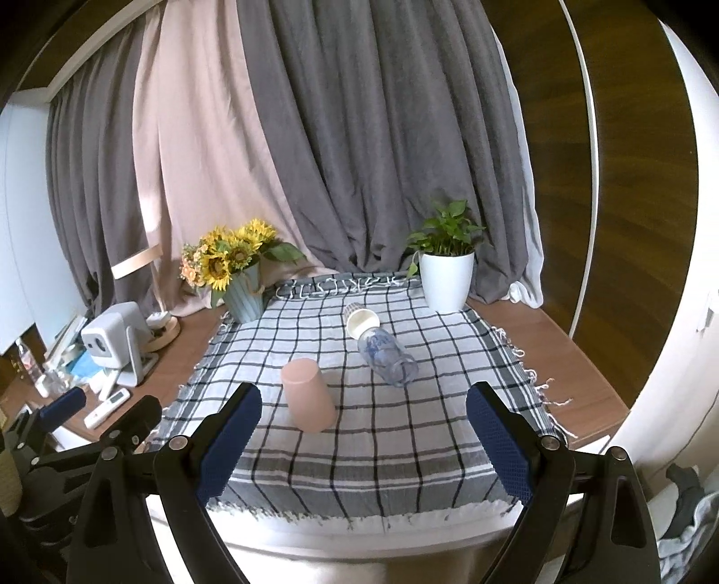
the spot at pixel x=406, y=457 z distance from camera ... 34cm
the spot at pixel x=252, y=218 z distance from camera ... 74cm
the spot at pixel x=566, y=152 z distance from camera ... 40cm
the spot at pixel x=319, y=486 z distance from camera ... 32cm
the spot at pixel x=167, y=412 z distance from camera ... 43cm
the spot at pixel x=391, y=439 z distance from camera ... 37cm
